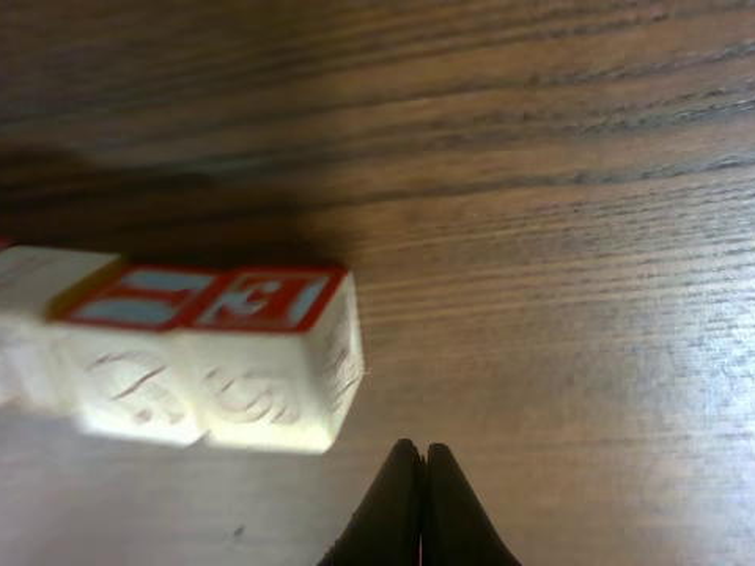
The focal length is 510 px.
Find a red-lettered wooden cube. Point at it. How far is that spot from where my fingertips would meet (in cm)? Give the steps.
Where the fingertips would meet: at (417, 468), depth ~ 9.5 cm
Red-lettered wooden cube: at (271, 337), depth ~ 9.8 cm
Forward = object depth - fingertip depth = 9.8 - 9.5 = 0.3 cm
Right of the fingertips ~ -2.8 cm
Down from the fingertips ~ -2.4 cm
Straight-line distance = sqrt(forward**2 + right**2 + down**2) = sqrt(0.3**2 + (-2.8)**2 + (-2.4)**2) = 3.7 cm
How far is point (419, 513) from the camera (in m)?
0.07
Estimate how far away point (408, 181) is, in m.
0.11
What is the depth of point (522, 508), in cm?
15.2
